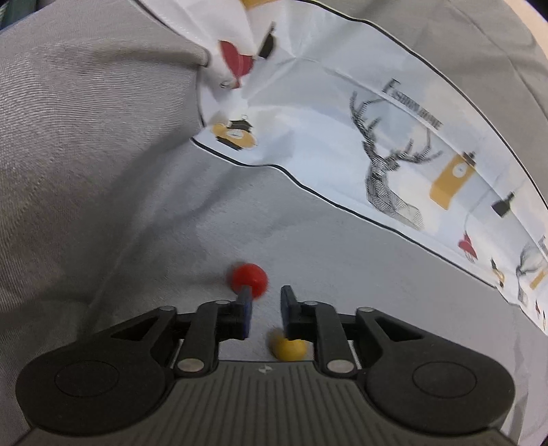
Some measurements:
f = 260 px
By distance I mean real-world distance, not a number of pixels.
Straight-line distance, the point at [161, 198] to the point at [334, 71]: 12 in.
The range from the camera to the point at [161, 198] is 9 in.
The estimated distance from the point at [332, 423] to the point at [164, 314] is 3 in.
Out of the point at [332, 423] and the point at [115, 254], the one further from the camera is the point at [115, 254].
The point at [334, 71] lies at roughly 12 in from the camera.
Between the point at [256, 311] and the point at [164, 314], the object deeper in the scene is the point at [256, 311].
The estimated distance from the point at [366, 114] to the point at [256, 311] is 13 in.
